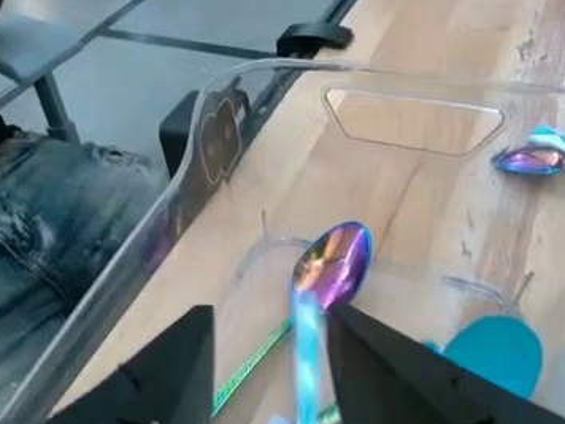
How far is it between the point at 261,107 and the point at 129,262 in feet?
0.554

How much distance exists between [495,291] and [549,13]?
308 millimetres

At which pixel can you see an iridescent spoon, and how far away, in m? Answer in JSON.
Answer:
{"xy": [334, 265], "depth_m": 0.256}

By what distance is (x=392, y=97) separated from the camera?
0.398 metres

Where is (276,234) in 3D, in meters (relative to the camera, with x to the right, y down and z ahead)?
(-0.004, 0.013, 0.308)

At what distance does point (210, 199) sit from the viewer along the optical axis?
0.331 metres

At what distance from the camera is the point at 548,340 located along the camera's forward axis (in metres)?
0.253

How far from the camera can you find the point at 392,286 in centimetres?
27.9

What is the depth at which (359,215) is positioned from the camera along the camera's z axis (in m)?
0.316

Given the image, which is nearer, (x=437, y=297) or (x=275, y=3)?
(x=437, y=297)

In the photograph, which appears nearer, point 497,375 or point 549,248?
point 497,375

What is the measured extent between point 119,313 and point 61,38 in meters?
0.510

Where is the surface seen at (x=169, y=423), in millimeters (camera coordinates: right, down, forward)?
(-13, 25, 58)

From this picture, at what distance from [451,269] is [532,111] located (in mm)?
156

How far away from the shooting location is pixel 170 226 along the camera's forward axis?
31.1 cm

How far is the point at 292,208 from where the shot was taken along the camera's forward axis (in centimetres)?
32.2

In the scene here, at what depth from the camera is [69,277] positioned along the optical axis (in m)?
0.539

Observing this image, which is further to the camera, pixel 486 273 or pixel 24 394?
pixel 486 273
